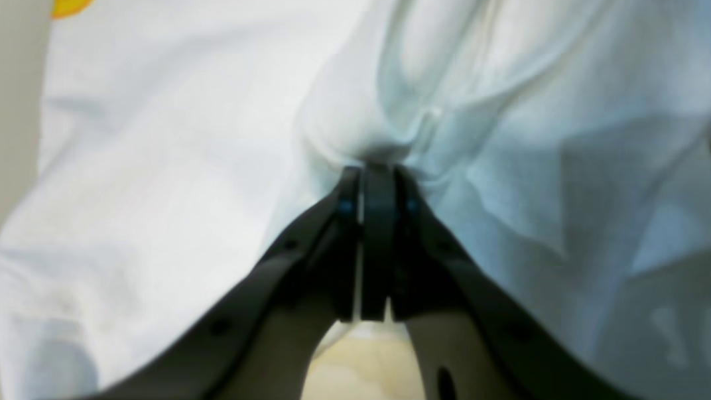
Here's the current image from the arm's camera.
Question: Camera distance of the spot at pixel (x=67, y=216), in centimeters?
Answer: ~15.1 cm

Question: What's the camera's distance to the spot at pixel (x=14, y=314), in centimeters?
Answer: ~15.6 cm

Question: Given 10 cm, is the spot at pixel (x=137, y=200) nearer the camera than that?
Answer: no

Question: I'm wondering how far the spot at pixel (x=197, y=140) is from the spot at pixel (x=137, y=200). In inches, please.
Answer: ~1.4 in

